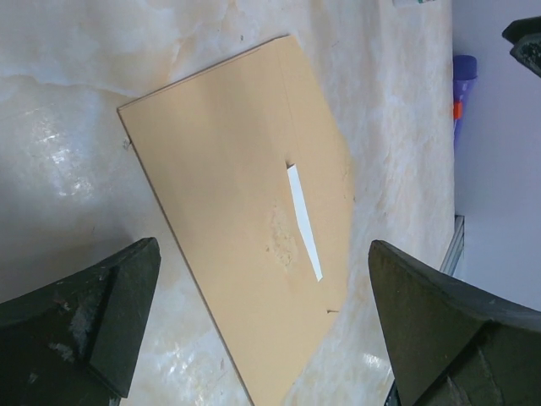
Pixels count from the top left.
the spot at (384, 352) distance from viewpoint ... 44.4 cm
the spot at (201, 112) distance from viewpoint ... 17.4 cm
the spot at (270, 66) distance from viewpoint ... 21.1 cm
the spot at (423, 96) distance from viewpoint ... 45.5 cm
